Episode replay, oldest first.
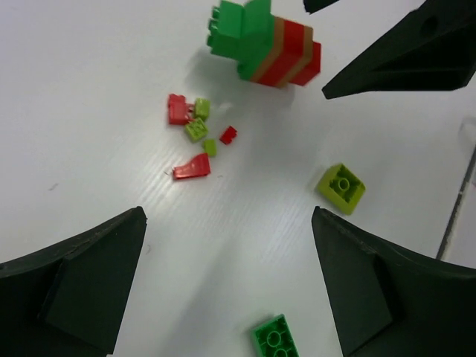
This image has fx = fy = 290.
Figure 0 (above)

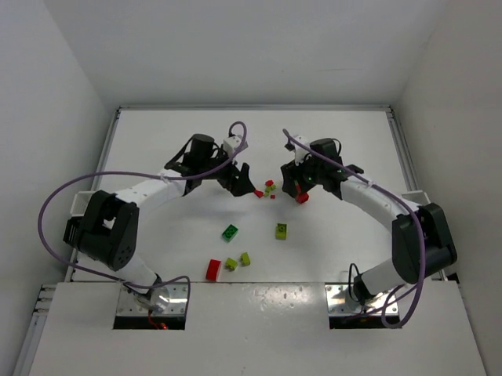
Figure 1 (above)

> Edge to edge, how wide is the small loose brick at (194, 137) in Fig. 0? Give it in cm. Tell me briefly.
Best guess: 1.9 centimetres.
